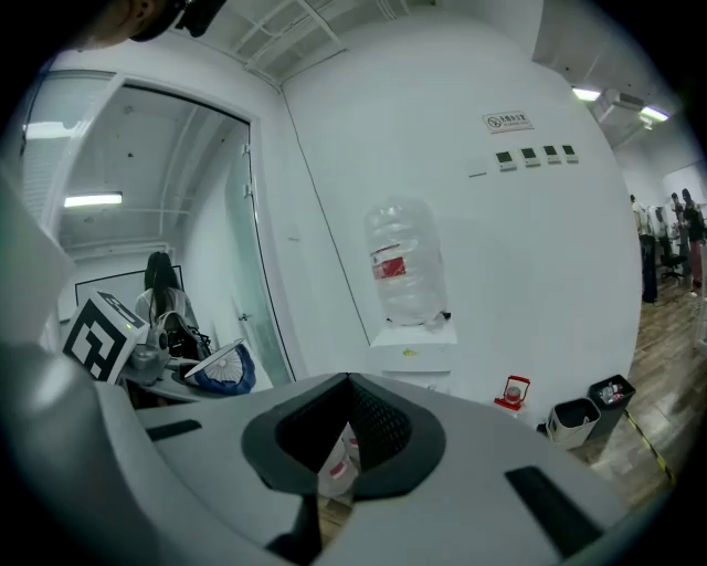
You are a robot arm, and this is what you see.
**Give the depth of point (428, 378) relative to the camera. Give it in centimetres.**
Roughly 53.1 centimetres

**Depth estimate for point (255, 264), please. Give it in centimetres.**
Roughly 83.9 centimetres

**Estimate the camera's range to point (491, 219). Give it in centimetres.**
Roughly 56.6 centimetres

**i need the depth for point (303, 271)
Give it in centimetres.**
Roughly 96.7 centimetres

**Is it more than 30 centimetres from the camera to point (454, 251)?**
Yes

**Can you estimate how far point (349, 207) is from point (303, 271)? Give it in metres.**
Roughly 0.450 metres

